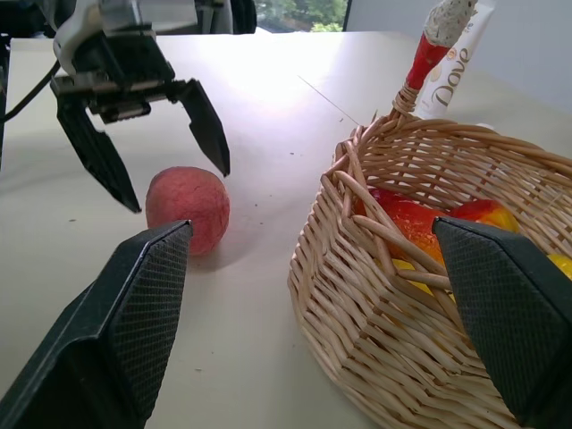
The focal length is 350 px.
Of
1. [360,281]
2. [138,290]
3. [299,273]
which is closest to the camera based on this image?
[138,290]

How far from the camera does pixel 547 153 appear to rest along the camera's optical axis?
0.24 m

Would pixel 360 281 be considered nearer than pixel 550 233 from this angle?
Yes

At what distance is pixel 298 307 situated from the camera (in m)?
0.21

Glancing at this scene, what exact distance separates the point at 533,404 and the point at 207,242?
0.20 meters

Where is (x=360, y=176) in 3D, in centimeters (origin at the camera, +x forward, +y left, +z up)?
(18.8, -4.2, 2.0)

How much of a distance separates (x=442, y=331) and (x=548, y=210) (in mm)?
180

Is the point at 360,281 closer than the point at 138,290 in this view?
No

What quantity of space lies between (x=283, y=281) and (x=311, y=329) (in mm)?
56

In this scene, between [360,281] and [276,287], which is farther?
[276,287]

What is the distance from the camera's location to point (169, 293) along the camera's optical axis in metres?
0.08

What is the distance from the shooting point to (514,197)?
0.875ft

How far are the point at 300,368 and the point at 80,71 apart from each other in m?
0.22

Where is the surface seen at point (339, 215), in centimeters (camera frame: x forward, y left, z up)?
(16.8, -2.7, -0.1)

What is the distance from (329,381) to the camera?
202 millimetres

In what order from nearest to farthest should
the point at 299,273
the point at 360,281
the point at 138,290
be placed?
1. the point at 138,290
2. the point at 360,281
3. the point at 299,273

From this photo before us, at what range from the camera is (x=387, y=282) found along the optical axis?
143 mm

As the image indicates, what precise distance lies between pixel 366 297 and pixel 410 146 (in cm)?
14.8

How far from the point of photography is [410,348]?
0.489ft

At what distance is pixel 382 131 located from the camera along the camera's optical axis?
9.48 inches

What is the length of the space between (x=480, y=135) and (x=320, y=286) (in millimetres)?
172

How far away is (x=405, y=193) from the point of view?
0.951ft

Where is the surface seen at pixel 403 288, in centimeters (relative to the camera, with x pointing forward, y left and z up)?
(13.9, -4.8, -2.9)
